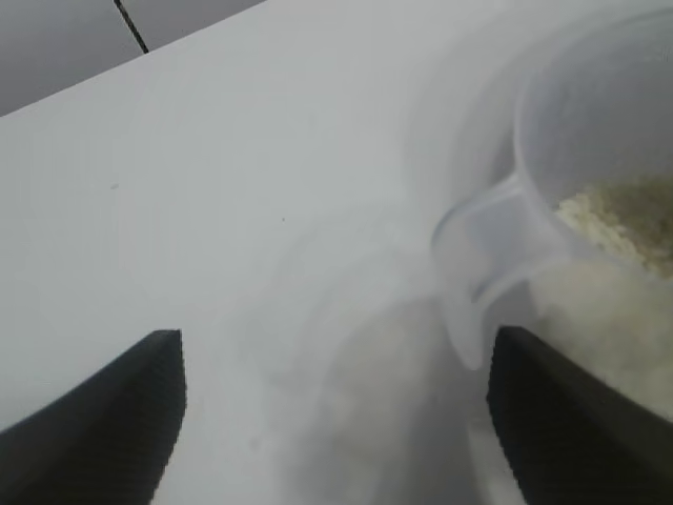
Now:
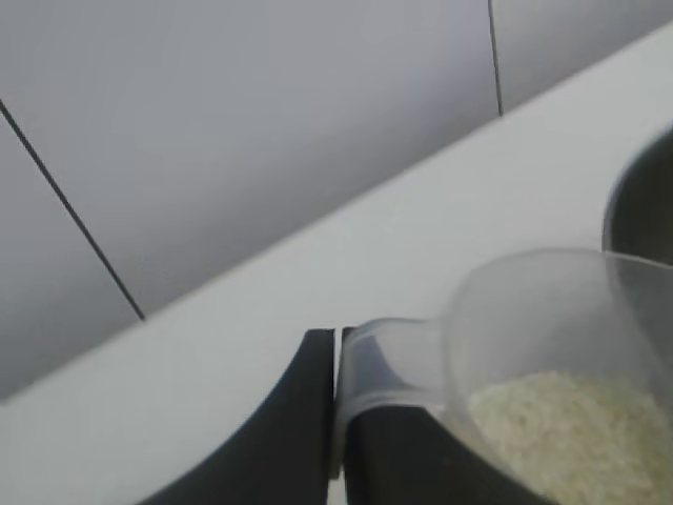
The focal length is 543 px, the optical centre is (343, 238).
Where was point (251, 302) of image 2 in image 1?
[251, 19]
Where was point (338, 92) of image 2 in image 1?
out of view
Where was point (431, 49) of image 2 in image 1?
out of view
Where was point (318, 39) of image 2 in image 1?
out of view
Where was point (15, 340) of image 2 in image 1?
out of view
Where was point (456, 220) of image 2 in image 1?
out of view
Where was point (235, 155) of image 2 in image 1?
out of view
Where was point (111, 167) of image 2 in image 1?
out of view
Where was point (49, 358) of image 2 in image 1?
[32, 72]
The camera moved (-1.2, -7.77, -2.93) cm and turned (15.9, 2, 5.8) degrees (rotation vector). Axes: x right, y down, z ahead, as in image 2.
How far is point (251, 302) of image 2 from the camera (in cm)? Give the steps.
Match in image 1: (251, 19)
Lens distortion: small
Without the rotation = (251, 19) rotated by (-15.9, -2, -5.8) degrees = (225, 190)
Shift in y = 190 − 302 = -112 px
Pixels from centre = 190 − 238 = -48 px
Depth = (focal length × move down − pixels from centre × move ahead) ÷ shift = (543 × (-7.77) − (-48) × (-2.93)) ÷ (-112) = (-4219.11 − 140.64) ÷ (-112) = -4359.75 ÷ (-112) = 38.9 cm
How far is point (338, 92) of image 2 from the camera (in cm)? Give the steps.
Match in image 1: out of view, so can't triangulate
Depth by eye ≈ 45.3 cm
